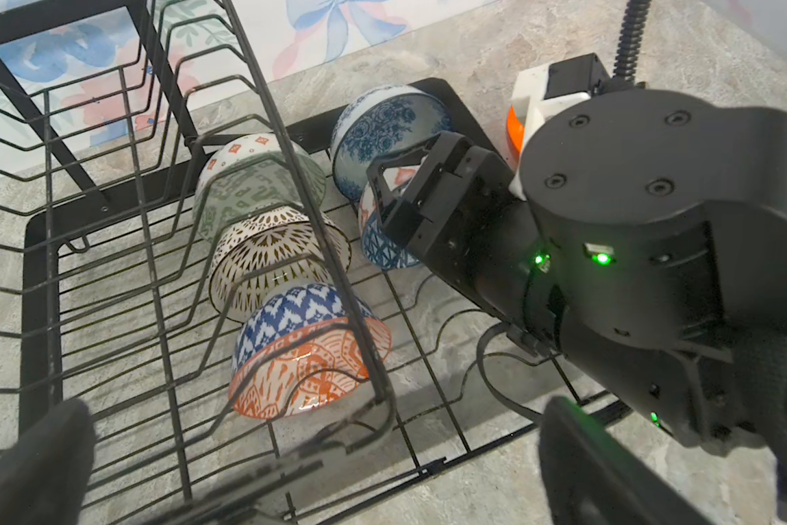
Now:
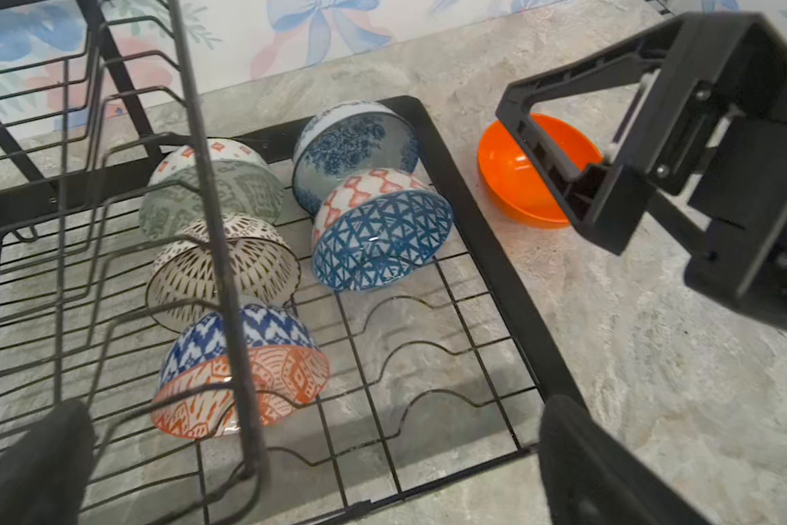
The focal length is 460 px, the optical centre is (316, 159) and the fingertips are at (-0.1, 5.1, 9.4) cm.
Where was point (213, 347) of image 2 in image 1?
[285, 325]
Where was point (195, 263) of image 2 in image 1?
[247, 255]
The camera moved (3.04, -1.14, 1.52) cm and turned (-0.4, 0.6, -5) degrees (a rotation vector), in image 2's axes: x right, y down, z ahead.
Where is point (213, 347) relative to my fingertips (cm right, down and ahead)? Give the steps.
In image 1: (285, 325)
Lens distortion: small
Corrected for the turn = (285, 325) rotated by (0.4, -0.6, 5) degrees = (266, 318)
Disparity in x = 266 - 213 = 53 px
Pixels from centre = 266 - 316 = -50 px
Depth = (focal length * move right - pixels from centre * move ahead) / disparity = (460 * 3.04 - (-50) * 1.52) / 53 = (1398.4 - (-76)) / 53 = 1474.4 / 53 = 27.8 cm
Right of the camera ≈ -6.3 cm
Down from the camera ≈ 10.7 cm
From the fingertips = (right, down, depth) - fingertips = (-6.3, 10.7, 27.8) - (-0.1, 5.1, 9.4) = (-6.2, 5.6, 18.4) cm
Between the fingers? no
